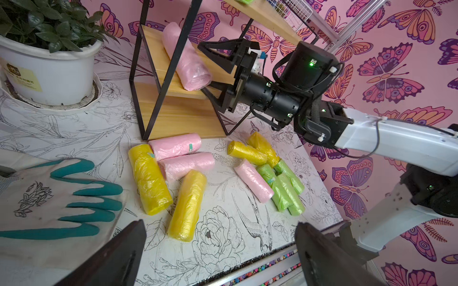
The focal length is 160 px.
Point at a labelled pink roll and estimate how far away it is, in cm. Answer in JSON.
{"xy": [177, 166], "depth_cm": 37.3}
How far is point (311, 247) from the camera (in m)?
0.089
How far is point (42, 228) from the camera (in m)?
0.237
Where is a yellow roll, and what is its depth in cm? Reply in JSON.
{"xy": [182, 227], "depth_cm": 31.7}
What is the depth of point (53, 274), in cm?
23.2
